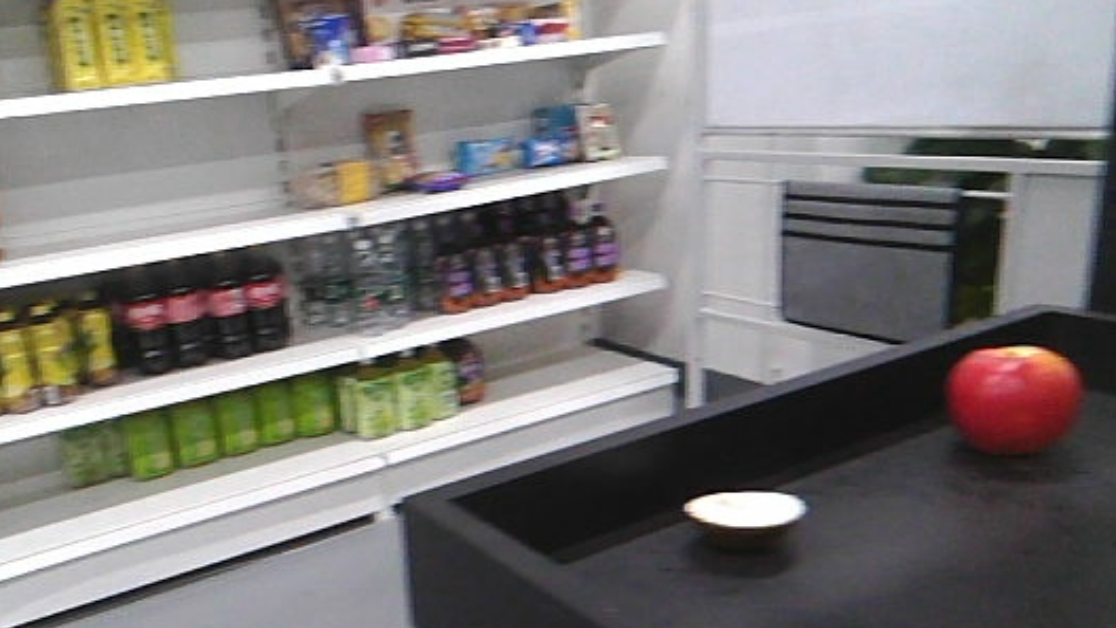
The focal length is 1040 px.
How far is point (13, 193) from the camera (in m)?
2.207
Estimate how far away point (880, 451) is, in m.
0.907
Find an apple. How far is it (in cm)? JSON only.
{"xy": [1015, 396], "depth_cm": 83.5}
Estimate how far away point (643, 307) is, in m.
3.130
